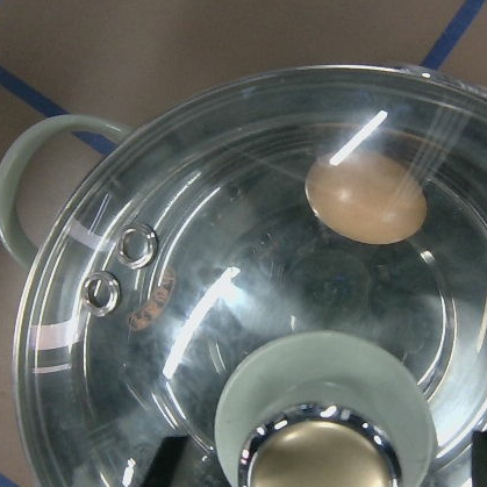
Query: To point the jaws dead-on at the small tan-brown oval egg located at x=364, y=195, how much should they move horizontally and vertically in the end effector's frame, in centimetres? Just the number. Positive means right and down.
Result: [1.8, -7.6]
Query: Compute the lateral displacement of the beige knob located at x=321, y=479 from the center of the fingertips. (in centimetres) Just the number. Use signs: + is right.
Result: -0.4
Query: Determine the axial distance between the fingertips and the small tan-brown oval egg located at x=364, y=195. (in centimetres) Just the number.
Result: 6.2
